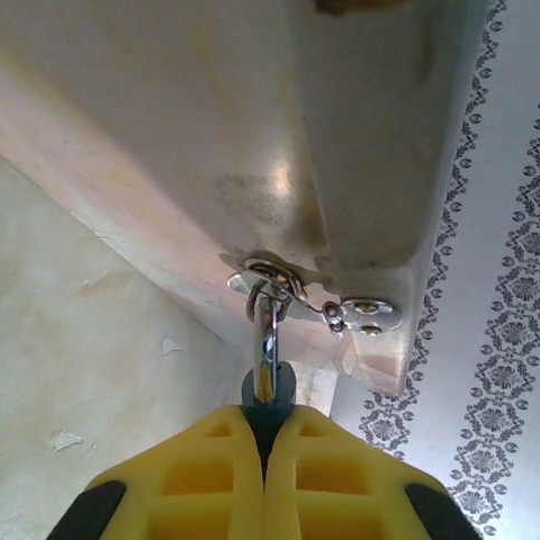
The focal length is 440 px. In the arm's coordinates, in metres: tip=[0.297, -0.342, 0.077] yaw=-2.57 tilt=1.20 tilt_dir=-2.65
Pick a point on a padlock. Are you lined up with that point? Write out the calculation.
Padlock: at (269, 396)
Where the gripper would land if it went straight down: (43, 362)
Offset right in the picture ≈ 0.002 m
Offset up in the picture ≈ 0.010 m, ignoring height (the point only appears below the landing spot because of the viewpoint)
Picture right, in the arm's axes = (cos(yaw), sin(yaw)) = (cos(-2.57), sin(-2.57)) = (-0.841, -0.541)
Picture up, in the arm's axes = (-sin(yaw), cos(yaw)) = (0.541, -0.841)
Move = offset right × picture right + offset up × picture up = 0.002 × (-0.841, -0.541) + 0.010 × (0.541, -0.841) = (0.004, -0.009) m
New position = tip + move = (0.297, -0.342) + (0.004, -0.009) = (0.301, -0.351) m
Length of the move = √(0.004² + (-0.009)²) = 0.010 m
Lined up (within 0.02 m)? 0.010 < 0.02, so yes
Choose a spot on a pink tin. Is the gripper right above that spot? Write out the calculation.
Pink tin: at (189, 124)
Where the gripper would land if it went straight down: (43, 362)
Offset right in the picture ≈ -0.005 m, ignoring height (the point only appears right of the landing spot because of the viewpoint)
Offset up in the picture ≈ 0.064 m
Picture right, in the arm's axes = (cos(yaw), sin(yaw)) = (cos(-2.57), sin(-2.57)) = (-0.841, -0.541)
Picture up, in the arm's axes = (-sin(yaw), cos(yaw)) = (0.541, -0.841)
Move = offset right × picture right + offset up × picture up = -0.005 × (-0.841, -0.541) + 0.064 × (0.541, -0.841) = (0.039, -0.051) m
New position = tip + move = (0.297, -0.342) + (0.039, -0.051) = (0.336, -0.393) m
Length of the move = √(0.039² + (-0.051)²) = 0.064 m
Lined up (within 0.02 m)? 0.064 ≥ 0.02, so no
